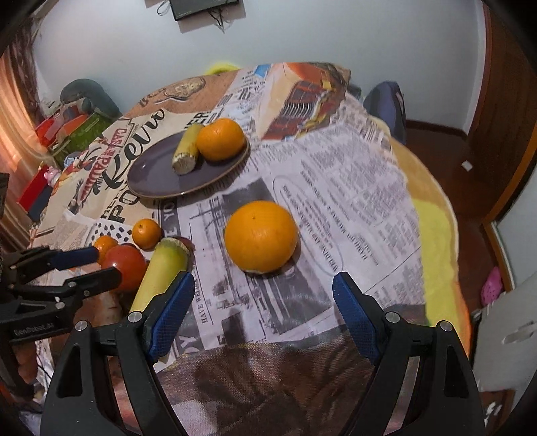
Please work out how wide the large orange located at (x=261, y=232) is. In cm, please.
6.0
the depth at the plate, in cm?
27.8
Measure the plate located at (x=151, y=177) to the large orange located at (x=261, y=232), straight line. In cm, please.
21.9
